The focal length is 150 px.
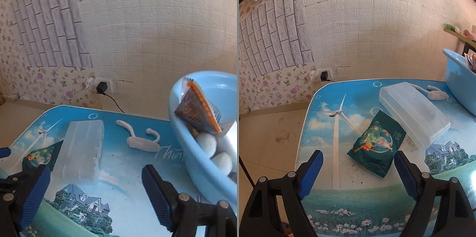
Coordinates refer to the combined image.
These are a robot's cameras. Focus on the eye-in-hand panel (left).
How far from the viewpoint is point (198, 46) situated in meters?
0.542

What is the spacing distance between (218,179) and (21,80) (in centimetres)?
155.7

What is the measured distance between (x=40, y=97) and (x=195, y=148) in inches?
55.76

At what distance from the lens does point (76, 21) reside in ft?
2.207

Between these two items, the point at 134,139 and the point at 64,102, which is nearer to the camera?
the point at 134,139

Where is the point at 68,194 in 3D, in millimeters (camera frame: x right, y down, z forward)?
(-66, 105, 184)

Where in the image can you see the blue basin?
(217, 181)

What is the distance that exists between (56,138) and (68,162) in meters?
0.104

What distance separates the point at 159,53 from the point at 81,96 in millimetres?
627

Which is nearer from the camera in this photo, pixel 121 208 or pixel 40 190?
pixel 40 190

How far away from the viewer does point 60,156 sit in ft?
0.658

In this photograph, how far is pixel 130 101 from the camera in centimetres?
90.0

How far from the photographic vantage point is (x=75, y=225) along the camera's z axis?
0.148 m

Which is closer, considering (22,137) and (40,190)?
(40,190)

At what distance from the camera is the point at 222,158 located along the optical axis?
10.9cm

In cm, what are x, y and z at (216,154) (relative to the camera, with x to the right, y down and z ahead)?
(9.3, 3.2, 11.9)

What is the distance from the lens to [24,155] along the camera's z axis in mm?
245

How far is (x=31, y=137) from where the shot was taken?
0.285m
